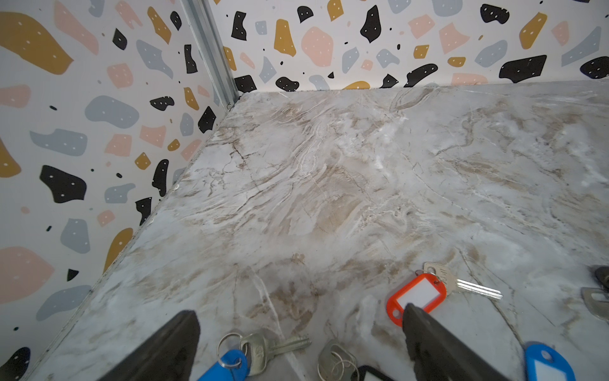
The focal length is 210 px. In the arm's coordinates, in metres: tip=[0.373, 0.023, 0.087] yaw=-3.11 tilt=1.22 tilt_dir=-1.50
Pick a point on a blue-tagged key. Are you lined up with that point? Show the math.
Blue-tagged key: at (548, 367)
Where the gripper would land if it went straight down: (314, 354)
Gap right in the picture ≈ 0.144 m
Gap up in the picture ≈ -0.010 m
Picture right, in the arm's axes = (cos(yaw), sin(yaw)) = (cos(-3.11), sin(-3.11)) = (-1.000, -0.032)
Picture up, in the arm's axes = (-sin(yaw), cos(yaw)) = (0.032, -1.000)
Move = gap right × picture right + gap up × picture up = 0.144 × (-1.000, -0.032) + (-0.010) × (0.032, -1.000) = (-0.144, 0.005) m
Target = tip + move = (0.373, 0.023) + (-0.144, 0.005) = (0.229, 0.028) m
Distance to move = √((-0.144)² + 0.005²) = 0.144 m
Lined up (within 0.02 m)? 0.144 ≥ 0.02, so no
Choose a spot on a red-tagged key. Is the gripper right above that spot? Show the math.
Red-tagged key: at (423, 292)
Where the gripper would land if it went straight down: (314, 354)
Gap right in the picture ≈ 0.086 m
Gap up in the picture ≈ 0.034 m
Picture right, in the arm's axes = (cos(yaw), sin(yaw)) = (cos(-3.11), sin(-3.11)) = (-1.000, -0.032)
Picture up, in the arm's axes = (-sin(yaw), cos(yaw)) = (0.032, -1.000)
Move = gap right × picture right + gap up × picture up = 0.086 × (-1.000, -0.032) + 0.034 × (0.032, -1.000) = (-0.085, -0.037) m
Target = tip + move = (0.373, 0.023) + (-0.085, -0.037) = (0.288, -0.014) m
Distance to move = √((-0.085)² + (-0.037)²) = 0.093 m
Lined up (within 0.02 m)? 0.093 ≥ 0.02, so no
